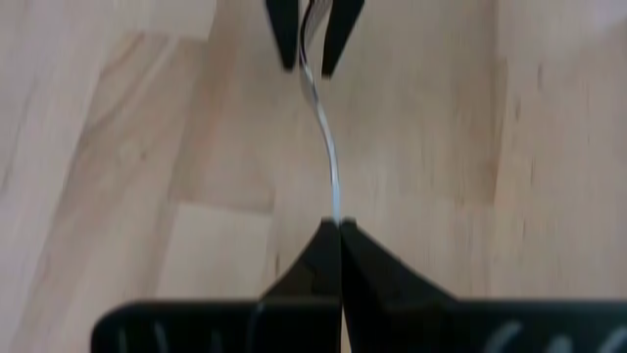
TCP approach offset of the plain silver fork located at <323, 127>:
2 inches
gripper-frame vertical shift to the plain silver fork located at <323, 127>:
up 1 inch
